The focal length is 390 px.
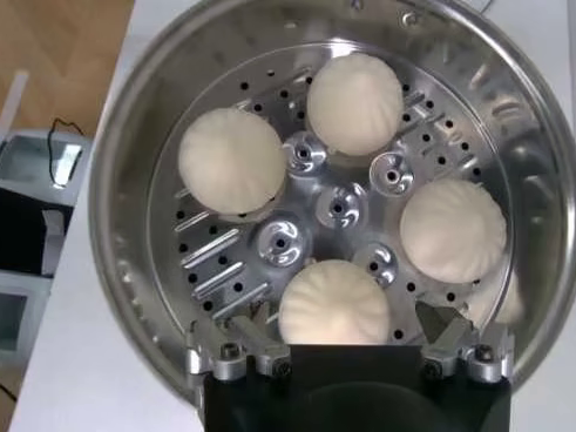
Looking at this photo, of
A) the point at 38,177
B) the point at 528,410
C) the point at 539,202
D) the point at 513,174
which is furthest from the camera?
the point at 38,177

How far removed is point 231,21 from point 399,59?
0.14 m

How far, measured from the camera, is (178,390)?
0.20m

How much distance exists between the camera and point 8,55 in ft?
4.53

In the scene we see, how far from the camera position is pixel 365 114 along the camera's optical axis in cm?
27.2

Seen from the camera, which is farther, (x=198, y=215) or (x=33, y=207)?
(x=33, y=207)

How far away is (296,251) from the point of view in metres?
0.29

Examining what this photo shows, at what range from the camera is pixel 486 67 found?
25.9 centimetres

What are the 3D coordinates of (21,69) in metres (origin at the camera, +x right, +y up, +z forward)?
(-0.882, 0.487, 1.367)

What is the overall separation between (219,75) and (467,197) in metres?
0.21

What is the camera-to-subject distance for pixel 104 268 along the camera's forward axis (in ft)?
0.72

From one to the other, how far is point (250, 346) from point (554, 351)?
415mm

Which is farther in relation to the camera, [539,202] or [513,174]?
[513,174]

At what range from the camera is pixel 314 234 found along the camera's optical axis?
0.967ft

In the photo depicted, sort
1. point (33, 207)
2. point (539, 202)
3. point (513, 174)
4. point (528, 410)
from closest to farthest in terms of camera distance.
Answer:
point (539, 202) → point (513, 174) → point (528, 410) → point (33, 207)

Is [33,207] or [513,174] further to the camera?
[33,207]

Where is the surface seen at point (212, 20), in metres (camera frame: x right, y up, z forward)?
(-0.049, 0.128, 0.257)

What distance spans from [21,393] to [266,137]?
36.9 centimetres

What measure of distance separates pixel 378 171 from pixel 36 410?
0.41 meters

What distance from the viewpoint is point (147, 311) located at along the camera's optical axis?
0.788 ft

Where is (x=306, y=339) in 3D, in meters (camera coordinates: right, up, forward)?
(0.012, -0.079, 0.243)

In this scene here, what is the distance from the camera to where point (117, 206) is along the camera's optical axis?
0.808 ft

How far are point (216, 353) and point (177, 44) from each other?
0.20 m
